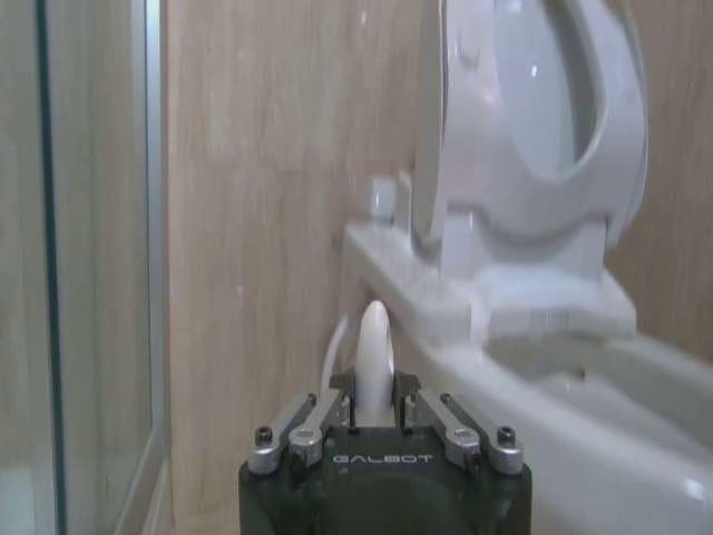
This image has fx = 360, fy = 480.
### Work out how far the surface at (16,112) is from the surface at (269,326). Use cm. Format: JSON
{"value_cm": 48}

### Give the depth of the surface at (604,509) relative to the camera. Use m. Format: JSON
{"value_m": 0.31}

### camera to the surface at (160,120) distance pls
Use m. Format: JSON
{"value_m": 0.67}

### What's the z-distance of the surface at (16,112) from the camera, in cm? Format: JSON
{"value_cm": 36}

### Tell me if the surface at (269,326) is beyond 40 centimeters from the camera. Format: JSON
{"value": true}

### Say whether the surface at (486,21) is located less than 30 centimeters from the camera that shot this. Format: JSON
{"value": false}

